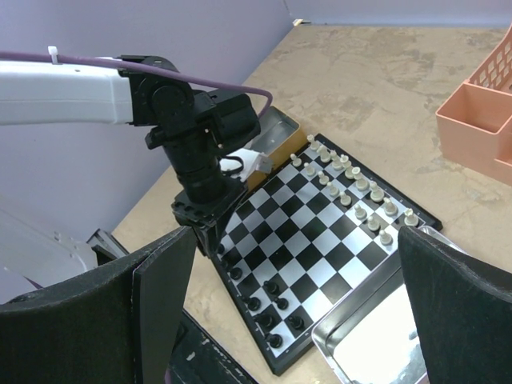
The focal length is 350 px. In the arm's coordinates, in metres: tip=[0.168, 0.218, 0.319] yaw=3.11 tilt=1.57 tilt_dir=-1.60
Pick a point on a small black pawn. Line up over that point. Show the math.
Small black pawn: at (274, 340)
Where the gripper would land: (413, 373)
Gap right in the image ≈ -0.163 m
Gap up in the image ≈ 0.051 m
Image right, in the arm's axes = (cos(yaw), sin(yaw)) = (cos(3.11), sin(3.11)) = (-1.000, 0.032)
Image up, in the arm's axes = (-sin(yaw), cos(yaw)) = (-0.032, -1.000)
Move = gap right * image right + gap up * image up = -0.163 * (-1.000, 0.032) + 0.051 * (-0.032, -1.000) = (0.161, -0.056) m
Goal = tip + move = (0.168, 0.218) + (0.161, -0.056) = (0.329, 0.162) m
Distance to move = sqrt(0.161^2 + (-0.056)^2) = 0.170 m
Lined up before moving (within 0.02 m)? 0.170 >= 0.02, so no
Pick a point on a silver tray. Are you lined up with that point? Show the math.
Silver tray: at (364, 336)
Where the gripper would land: (413, 373)
Gap right in the image ≈ -0.050 m
Gap up in the image ≈ 0.046 m
Image right, in the arm's axes = (cos(yaw), sin(yaw)) = (cos(3.11), sin(3.11)) = (-1.000, 0.032)
Image up, in the arm's axes = (-sin(yaw), cos(yaw)) = (-0.032, -1.000)
Move = gap right * image right + gap up * image up = -0.050 * (-1.000, 0.032) + 0.046 * (-0.032, -1.000) = (0.049, -0.048) m
Goal = tip + move = (0.168, 0.218) + (0.049, -0.048) = (0.217, 0.170) m
Distance to move = sqrt(0.049^2 + (-0.048)^2) = 0.069 m
Lined up (within 0.02 m)? 0.069 >= 0.02, so no
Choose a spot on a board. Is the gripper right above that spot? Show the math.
Board: at (298, 243)
Where the gripper would land: (413, 373)
Gap right in the image ≈ -0.128 m
Gap up in the image ≈ 0.185 m
Image right, in the arm's axes = (cos(yaw), sin(yaw)) = (cos(3.11), sin(3.11)) = (-1.000, 0.032)
Image up, in the arm's axes = (-sin(yaw), cos(yaw)) = (-0.032, -1.000)
Move = gap right * image right + gap up * image up = -0.128 * (-1.000, 0.032) + 0.185 * (-0.032, -1.000) = (0.122, -0.189) m
Goal = tip + move = (0.168, 0.218) + (0.122, -0.189) = (0.290, 0.029) m
Distance to move = sqrt(0.122^2 + (-0.189)^2) = 0.225 m
Lined up (within 0.02 m)? 0.225 >= 0.02, so no
